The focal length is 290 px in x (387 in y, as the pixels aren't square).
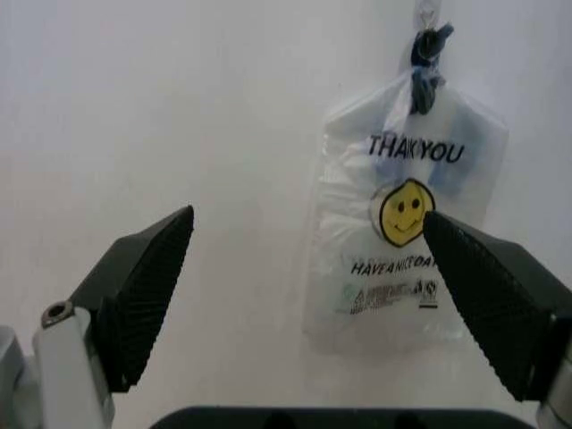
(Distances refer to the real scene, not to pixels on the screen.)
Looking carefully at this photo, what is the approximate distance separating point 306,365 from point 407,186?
0.305 metres

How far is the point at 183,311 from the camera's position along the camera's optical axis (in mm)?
506

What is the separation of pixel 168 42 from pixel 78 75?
13.8cm

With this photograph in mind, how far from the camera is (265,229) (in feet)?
1.607

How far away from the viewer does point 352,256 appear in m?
0.471

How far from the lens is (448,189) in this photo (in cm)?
49.7

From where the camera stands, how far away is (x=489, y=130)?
0.487 m

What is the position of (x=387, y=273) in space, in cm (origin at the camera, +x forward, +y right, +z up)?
(49.2, 17.7, -7.3)

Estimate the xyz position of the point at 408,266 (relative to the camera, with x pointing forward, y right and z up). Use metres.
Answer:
(0.522, 0.227, -0.068)

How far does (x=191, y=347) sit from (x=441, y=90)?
0.537m

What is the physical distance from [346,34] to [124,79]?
1.105 feet

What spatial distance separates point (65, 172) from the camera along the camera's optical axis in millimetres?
447

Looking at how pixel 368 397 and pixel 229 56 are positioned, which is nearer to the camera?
pixel 229 56

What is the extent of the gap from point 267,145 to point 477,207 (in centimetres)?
38.3

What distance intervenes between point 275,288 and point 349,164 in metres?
0.204

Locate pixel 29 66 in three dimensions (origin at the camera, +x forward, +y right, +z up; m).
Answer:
(0.415, -0.365, 0.162)

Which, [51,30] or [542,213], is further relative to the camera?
[542,213]

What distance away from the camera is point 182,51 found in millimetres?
427

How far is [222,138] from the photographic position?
17.92 inches

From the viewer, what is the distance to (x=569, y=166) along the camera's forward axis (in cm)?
51.8
